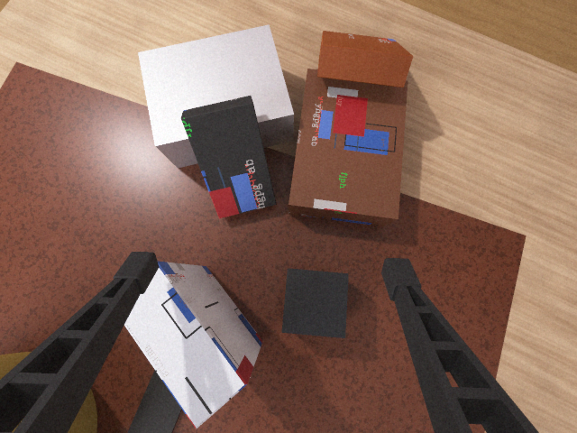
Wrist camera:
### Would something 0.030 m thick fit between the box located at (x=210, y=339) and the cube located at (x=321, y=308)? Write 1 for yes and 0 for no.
0

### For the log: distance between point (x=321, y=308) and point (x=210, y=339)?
0.075 m

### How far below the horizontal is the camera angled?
79°

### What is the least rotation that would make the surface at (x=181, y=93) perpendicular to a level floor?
90°

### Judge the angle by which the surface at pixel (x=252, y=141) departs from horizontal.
48°

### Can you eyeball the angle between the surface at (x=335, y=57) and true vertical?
41°

